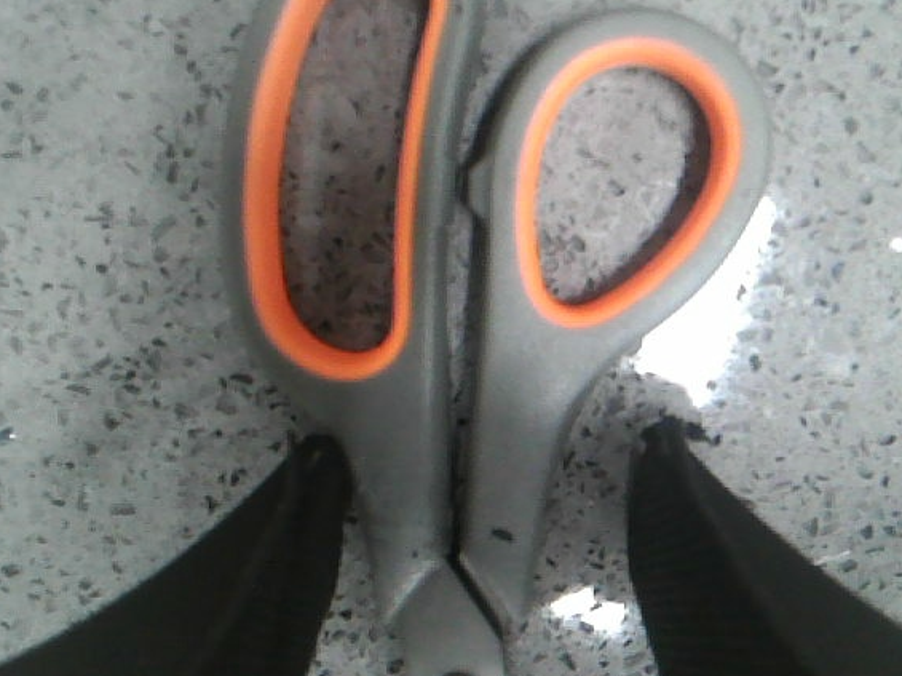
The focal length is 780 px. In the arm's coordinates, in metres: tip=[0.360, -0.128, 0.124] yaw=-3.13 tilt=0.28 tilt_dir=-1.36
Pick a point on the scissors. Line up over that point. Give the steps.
Scissors: pixel (451, 595)
Spot straight below the gripper: (493, 490)
Offset right in the picture ≈ -0.005 m
Offset up in the picture ≈ -0.016 m
Picture right, in the arm's axes = (cos(yaw), sin(yaw)) = (cos(-3.13), sin(-3.13)) = (-1.000, -0.012)
Picture up, in the arm's axes = (-sin(yaw), cos(yaw)) = (0.012, -1.000)
Move = offset right × picture right + offset up × picture up = -0.005 × (-1.000, -0.012) + (-0.016) × (0.012, -1.000) = (0.005, 0.016) m
Goal = tip + move = (0.360, -0.128) + (0.005, 0.016) = (0.365, -0.112) m
Length of the move = √(0.005² + 0.016²) = 0.017 m
Already lined up (within 0.02 m)? 0.017 < 0.02, so yes
